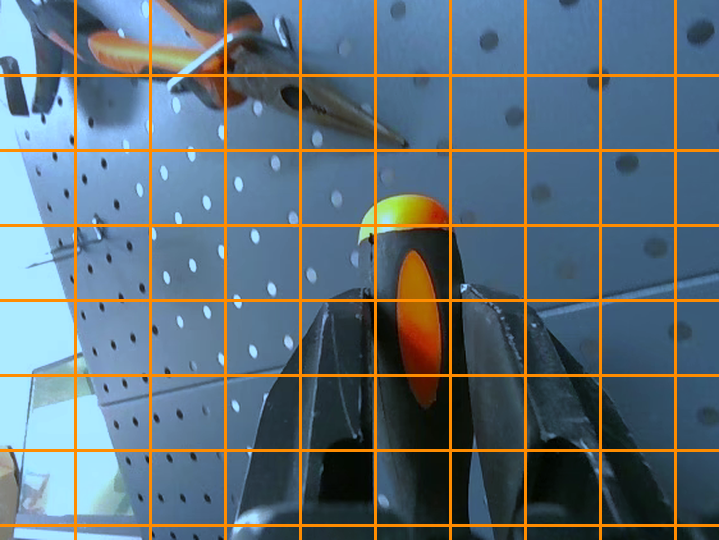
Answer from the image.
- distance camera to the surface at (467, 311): 0.095 m
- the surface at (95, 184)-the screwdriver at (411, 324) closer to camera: the screwdriver at (411, 324)
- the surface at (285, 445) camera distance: 0.064 m
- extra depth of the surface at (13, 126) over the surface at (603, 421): 0.268 m
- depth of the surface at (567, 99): 0.146 m
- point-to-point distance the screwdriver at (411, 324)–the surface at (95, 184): 0.264 m
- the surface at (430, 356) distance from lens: 0.096 m
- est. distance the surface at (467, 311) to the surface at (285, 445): 0.045 m
